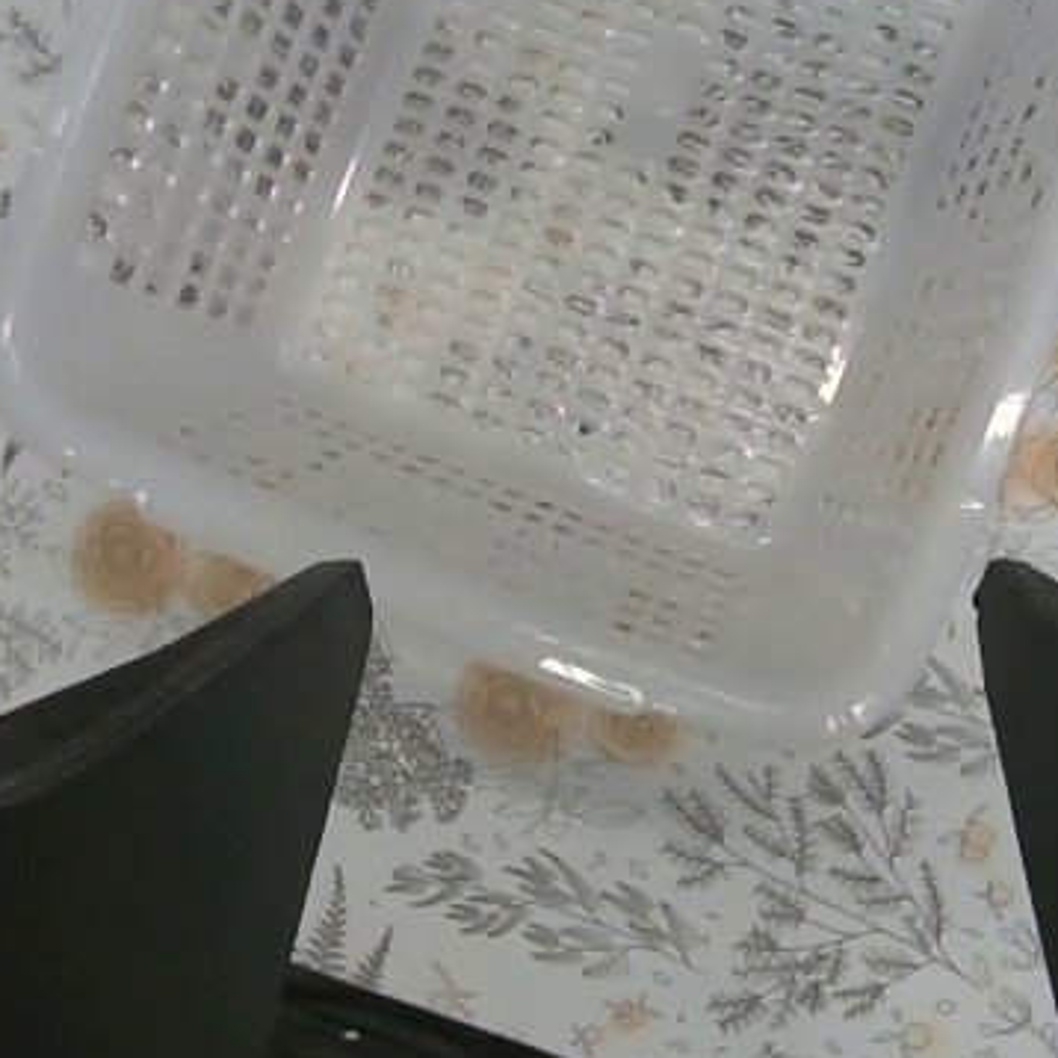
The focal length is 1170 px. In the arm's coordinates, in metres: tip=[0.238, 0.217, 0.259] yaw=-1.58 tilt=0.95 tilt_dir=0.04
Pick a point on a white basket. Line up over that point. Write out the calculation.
White basket: pixel (562, 202)
Where the gripper would land: (726, 556)
Offset right in the picture ≈ -0.056 m
Offset up in the picture ≈ 0.121 m
Picture right, in the arm's axes = (cos(yaw), sin(yaw)) = (cos(-1.58), sin(-1.58)) = (-0.009, -1.000)
Picture up, in the arm's axes = (-sin(yaw), cos(yaw)) = (1.000, -0.009)
Move = offset right × picture right + offset up × picture up = -0.056 × (-0.009, -1.000) + 0.121 × (1.000, -0.009) = (0.122, 0.055) m
Target = tip + move = (0.238, 0.217) + (0.122, 0.055) = (0.360, 0.272) m
Distance to move = √(0.122² + 0.055²) = 0.134 m
Lined up before the move (within 0.02 m)? 0.134 ≥ 0.02, so no
